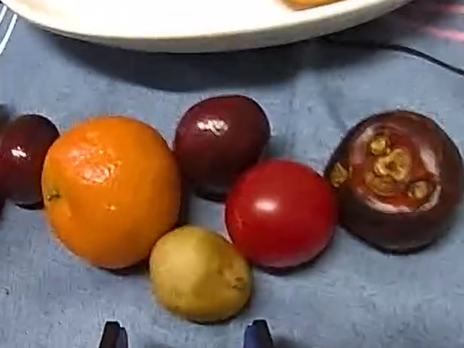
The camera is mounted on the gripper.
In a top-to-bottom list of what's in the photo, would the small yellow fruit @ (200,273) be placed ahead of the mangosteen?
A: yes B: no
B

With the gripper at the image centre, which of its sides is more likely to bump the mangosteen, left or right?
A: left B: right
B

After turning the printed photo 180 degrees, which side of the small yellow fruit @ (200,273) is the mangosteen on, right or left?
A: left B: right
A

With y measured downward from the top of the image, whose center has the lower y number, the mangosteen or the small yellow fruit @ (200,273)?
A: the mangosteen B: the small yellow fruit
A

